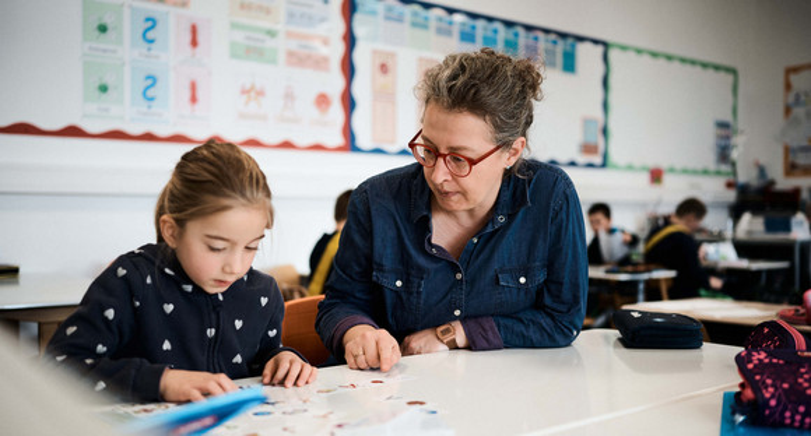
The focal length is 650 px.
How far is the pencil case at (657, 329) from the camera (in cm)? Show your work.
Opposite edges: (614, 327), (703, 330)
Physical size ≈ 19.8 cm
Apparent size = √((703 - 614)² + (330 - 327)²) = 89 px
Depth = focal length × physical size / apparent size = 650 × 19.8 / 89 = 144.6 cm
